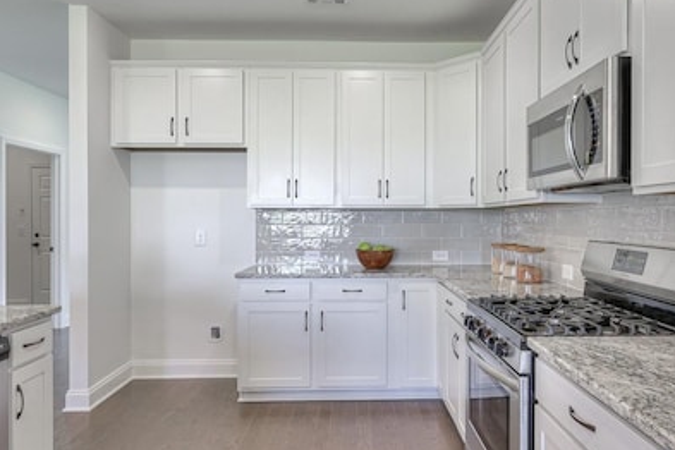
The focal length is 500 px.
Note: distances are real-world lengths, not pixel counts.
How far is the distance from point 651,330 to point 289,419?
2317 mm

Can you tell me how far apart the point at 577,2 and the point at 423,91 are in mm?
1839

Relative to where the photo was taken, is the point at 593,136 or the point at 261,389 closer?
the point at 593,136

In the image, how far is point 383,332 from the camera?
3.44m

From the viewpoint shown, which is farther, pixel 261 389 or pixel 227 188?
pixel 227 188

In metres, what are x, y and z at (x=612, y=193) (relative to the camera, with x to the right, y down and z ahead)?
(1.26, -0.14, 2.19)

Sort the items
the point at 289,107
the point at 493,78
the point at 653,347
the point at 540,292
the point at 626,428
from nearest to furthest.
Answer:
the point at 626,428, the point at 653,347, the point at 540,292, the point at 493,78, the point at 289,107

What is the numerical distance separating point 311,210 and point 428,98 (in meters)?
1.25

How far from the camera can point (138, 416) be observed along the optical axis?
338 centimetres

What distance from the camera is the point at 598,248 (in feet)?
7.26

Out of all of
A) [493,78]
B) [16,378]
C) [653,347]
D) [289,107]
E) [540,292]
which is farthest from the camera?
[289,107]

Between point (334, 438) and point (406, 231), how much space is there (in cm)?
171

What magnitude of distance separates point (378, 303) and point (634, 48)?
2297 mm

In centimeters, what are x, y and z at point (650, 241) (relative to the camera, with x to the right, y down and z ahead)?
(128, 7, 194)

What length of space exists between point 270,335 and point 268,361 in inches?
7.0

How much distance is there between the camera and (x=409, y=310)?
11.2 feet

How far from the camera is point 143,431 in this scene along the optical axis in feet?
10.3

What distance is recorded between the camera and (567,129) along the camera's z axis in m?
1.80

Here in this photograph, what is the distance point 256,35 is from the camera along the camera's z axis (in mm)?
3973

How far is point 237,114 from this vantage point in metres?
3.79

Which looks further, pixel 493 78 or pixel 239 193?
pixel 239 193

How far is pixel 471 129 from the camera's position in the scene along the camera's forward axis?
139 inches

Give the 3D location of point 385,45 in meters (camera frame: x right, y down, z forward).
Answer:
(0.40, -1.45, 4.06)
